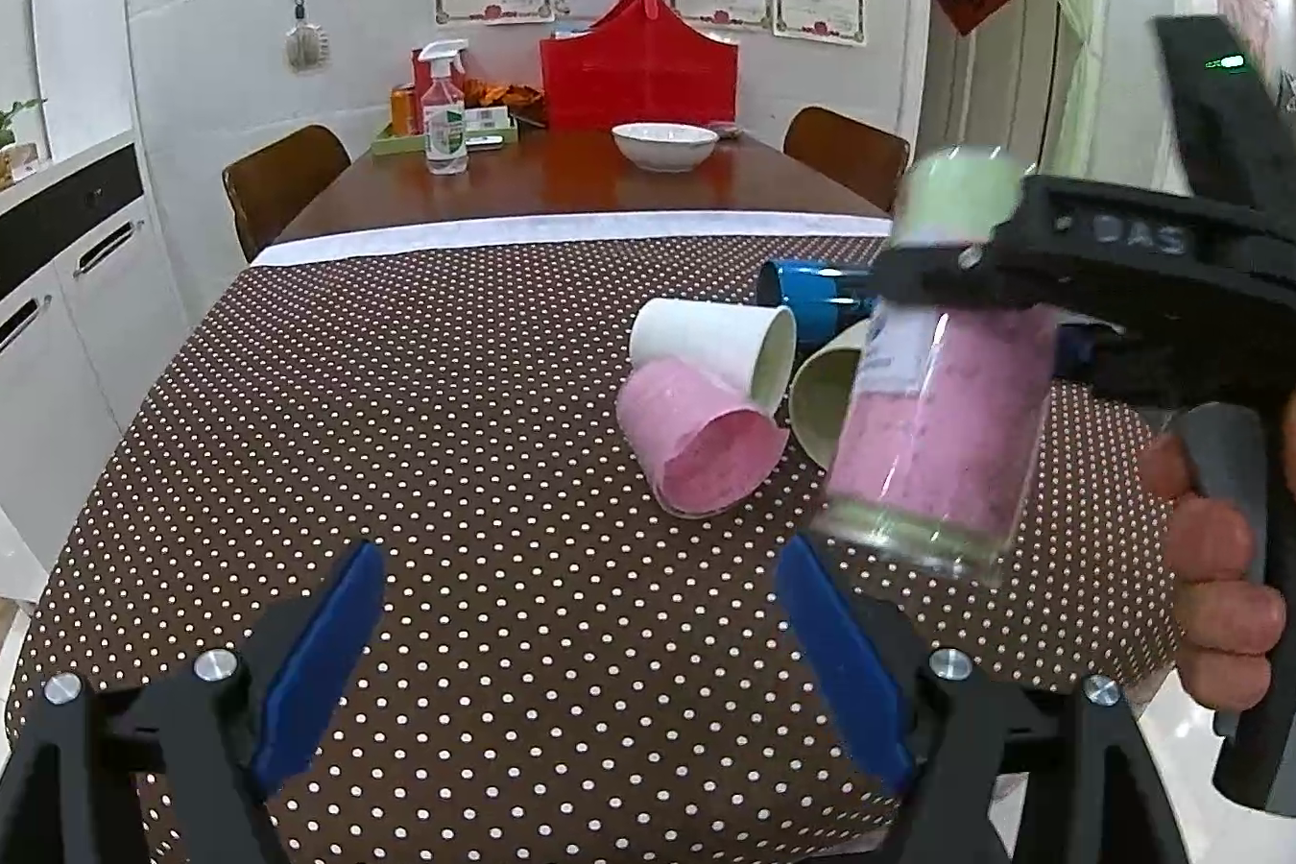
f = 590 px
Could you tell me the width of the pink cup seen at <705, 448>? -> 6.0 cm.
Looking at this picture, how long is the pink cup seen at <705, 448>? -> 8.6 cm.
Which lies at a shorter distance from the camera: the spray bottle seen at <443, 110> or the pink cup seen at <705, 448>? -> The pink cup.
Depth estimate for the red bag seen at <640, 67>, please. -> 109.1 cm.
